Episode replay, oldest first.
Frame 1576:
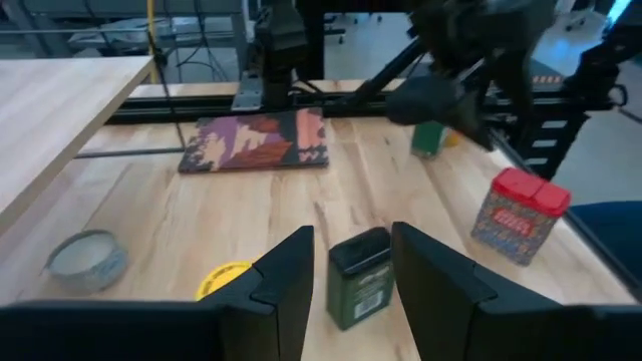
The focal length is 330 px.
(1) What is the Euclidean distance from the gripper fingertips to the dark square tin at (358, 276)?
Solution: 144 mm.
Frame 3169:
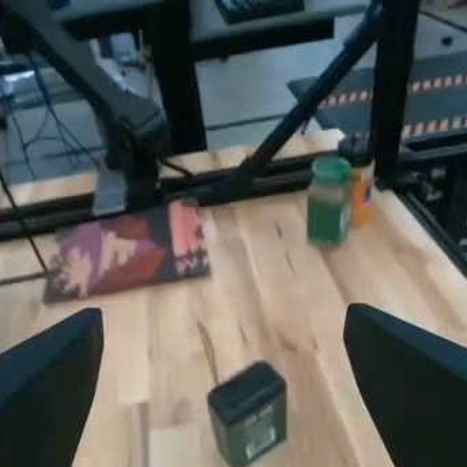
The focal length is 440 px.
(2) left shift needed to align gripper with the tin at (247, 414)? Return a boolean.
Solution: False
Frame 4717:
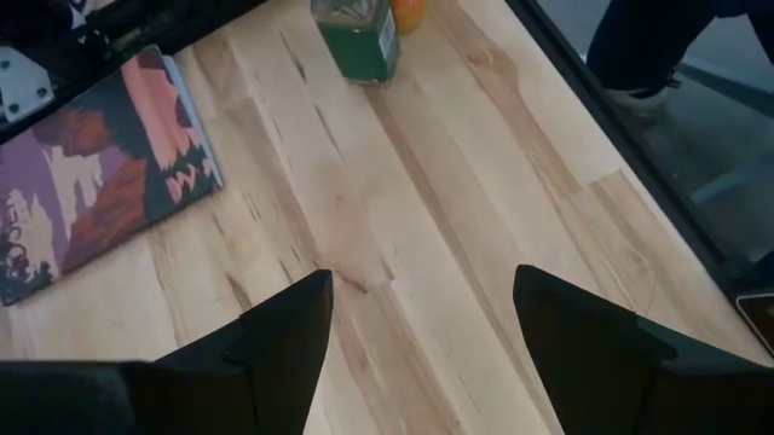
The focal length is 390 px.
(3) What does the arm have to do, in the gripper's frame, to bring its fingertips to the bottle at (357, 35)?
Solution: Left: 33 mm; up: 84 mm; forward: 199 mm.
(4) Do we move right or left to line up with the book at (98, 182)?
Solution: Left.
